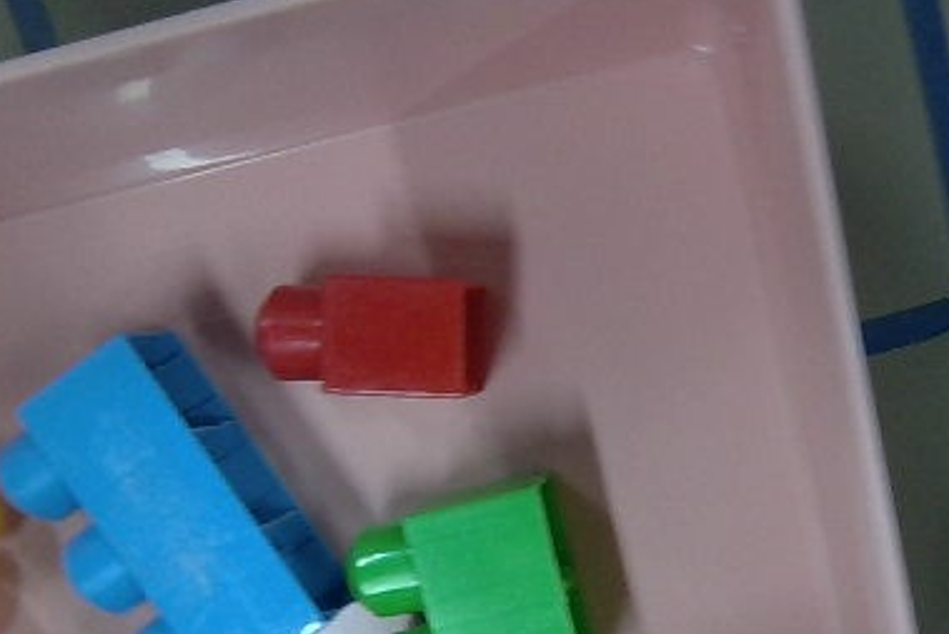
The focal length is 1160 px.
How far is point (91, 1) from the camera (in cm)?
32.8
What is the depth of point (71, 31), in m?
0.330
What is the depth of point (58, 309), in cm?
33.9
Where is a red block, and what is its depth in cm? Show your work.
Location: (359, 334)
Opposite edges: (256, 335), (484, 335)
Size in pixels = 484 - 256 = 228 px
Real size ≈ 6.1 cm
Distance from the camera = focal length · real size / size in pixels = 1160 · 6.1 / 228 = 31.0 cm
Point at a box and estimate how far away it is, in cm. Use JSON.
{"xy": [559, 114], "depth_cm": 32.7}
